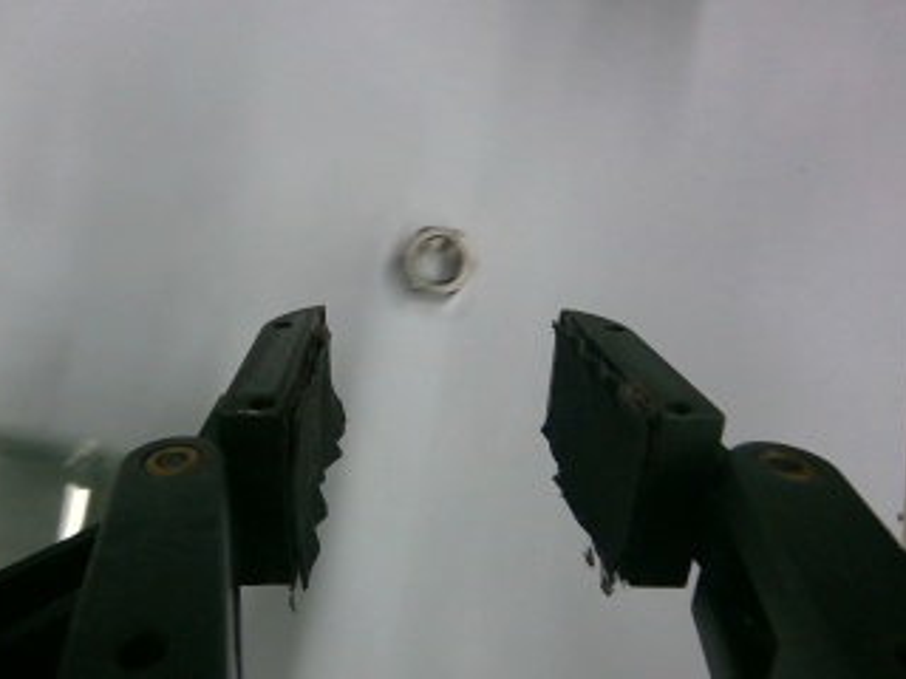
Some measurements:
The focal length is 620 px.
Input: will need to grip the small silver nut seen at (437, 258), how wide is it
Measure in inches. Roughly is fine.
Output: Roughly 1 inch
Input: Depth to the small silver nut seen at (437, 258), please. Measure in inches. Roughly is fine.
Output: Roughly 8 inches
